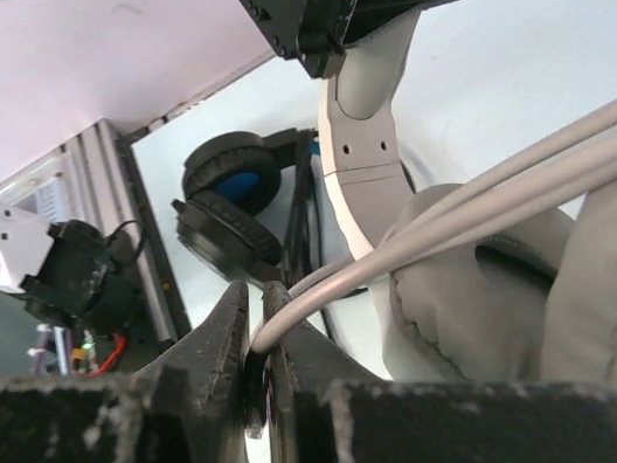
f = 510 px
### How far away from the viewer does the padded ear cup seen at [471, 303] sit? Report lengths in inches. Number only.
5.6

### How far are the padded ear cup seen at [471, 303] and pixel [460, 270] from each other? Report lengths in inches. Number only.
0.4

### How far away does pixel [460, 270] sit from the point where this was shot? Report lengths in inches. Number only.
5.8

